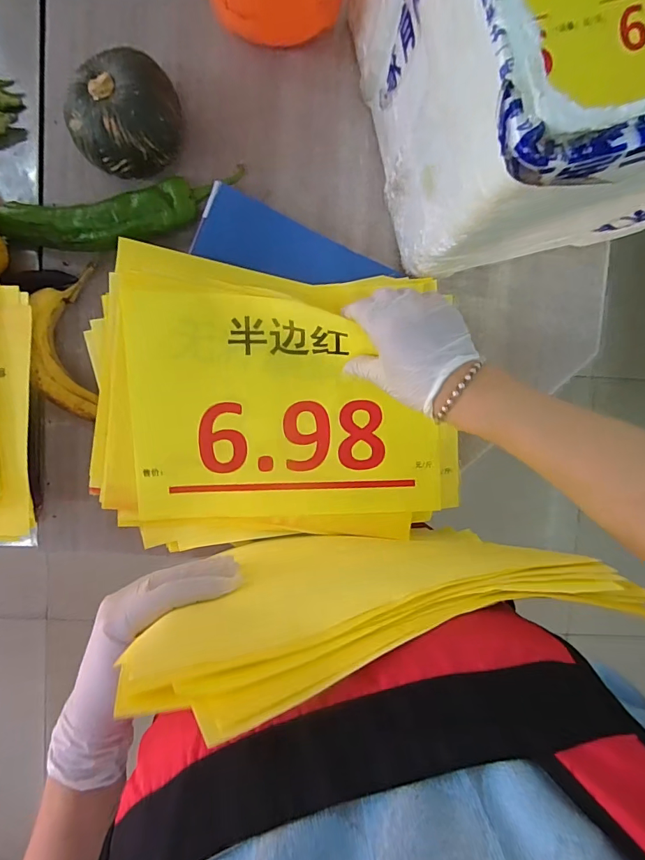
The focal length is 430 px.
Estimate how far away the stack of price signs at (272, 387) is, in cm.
40.7
